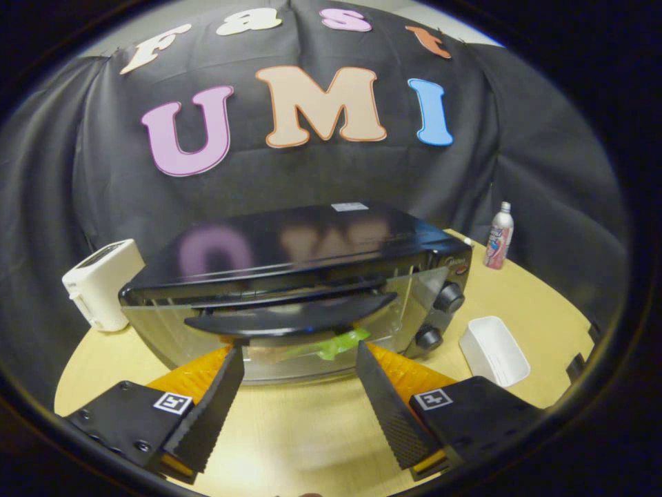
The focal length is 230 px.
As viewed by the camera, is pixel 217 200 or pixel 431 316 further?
pixel 217 200

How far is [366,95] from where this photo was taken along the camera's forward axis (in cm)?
52.1

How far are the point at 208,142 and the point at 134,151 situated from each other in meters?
0.251

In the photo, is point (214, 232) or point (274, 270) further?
point (214, 232)

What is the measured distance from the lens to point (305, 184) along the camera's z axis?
2.003 feet

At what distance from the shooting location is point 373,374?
0.106m

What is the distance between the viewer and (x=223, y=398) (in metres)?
0.078

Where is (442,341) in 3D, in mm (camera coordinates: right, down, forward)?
(138, 124, 228)

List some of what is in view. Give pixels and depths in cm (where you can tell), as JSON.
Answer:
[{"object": "white toaster", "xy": [101, 282]}, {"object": "white rectangular tray", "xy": [495, 351]}, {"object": "glass door", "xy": [285, 346]}, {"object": "small bottle", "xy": [499, 237]}, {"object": "toaster oven", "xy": [298, 277], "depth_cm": 15.1}, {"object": "table", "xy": [298, 429]}]

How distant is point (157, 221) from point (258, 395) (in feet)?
2.031

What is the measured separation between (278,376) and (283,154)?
0.578m

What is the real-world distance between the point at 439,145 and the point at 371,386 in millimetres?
825

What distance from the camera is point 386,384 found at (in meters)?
0.087

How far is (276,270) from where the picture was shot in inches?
5.92

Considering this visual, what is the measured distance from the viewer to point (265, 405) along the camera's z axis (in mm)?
197

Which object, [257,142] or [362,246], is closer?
[362,246]

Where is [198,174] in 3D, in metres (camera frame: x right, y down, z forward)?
(-0.354, -0.241, 0.514)

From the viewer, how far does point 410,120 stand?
0.588 meters
